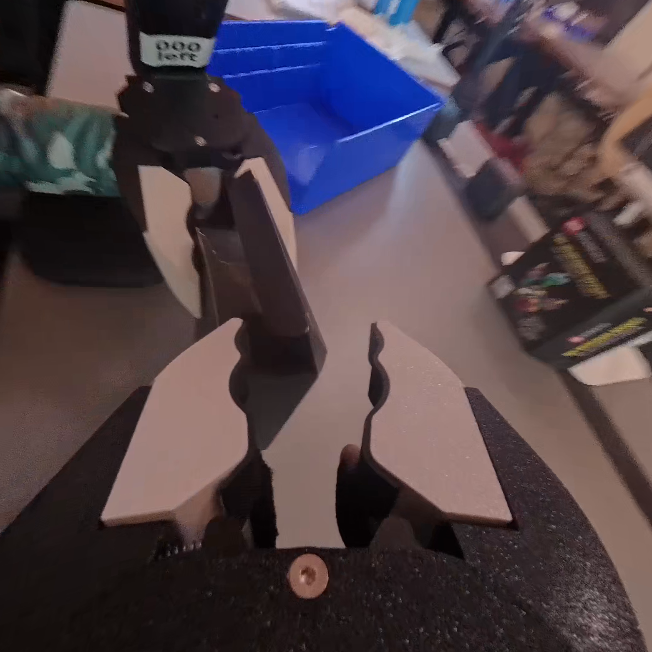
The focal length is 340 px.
### I'm trying to figure out if the blue bin seen at (326, 108) or the printed black box seen at (577, 290) is closer to the camera. Which?
the printed black box

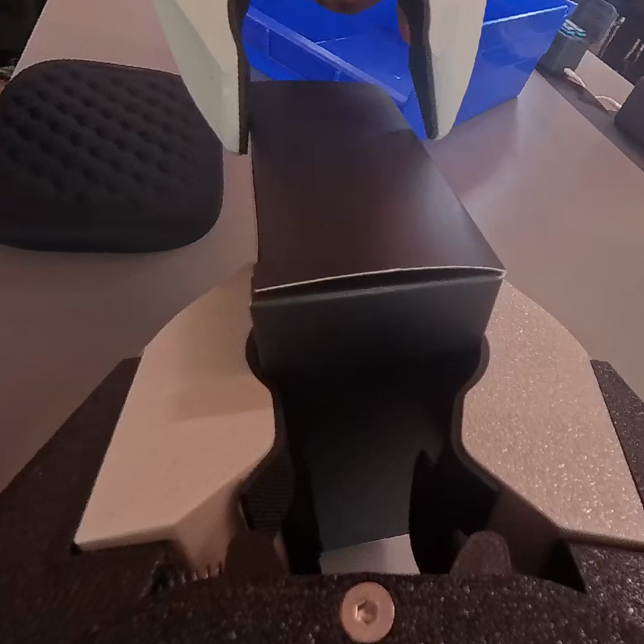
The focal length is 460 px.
### I'm trying to figure out if the surface at (290, 12) or the black box seen at (361, 201) is closer to the camera. Which?
the black box seen at (361, 201)

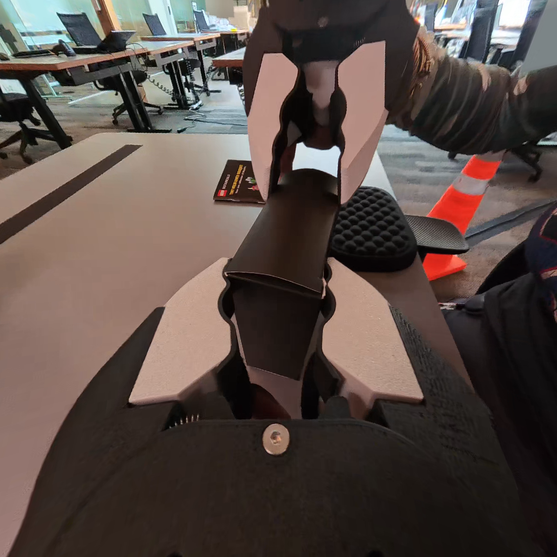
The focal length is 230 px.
### I'm trying to figure out if the surface at (523, 485) or the box seen at (289, 241) is closer to the camera. Which?
the box seen at (289, 241)

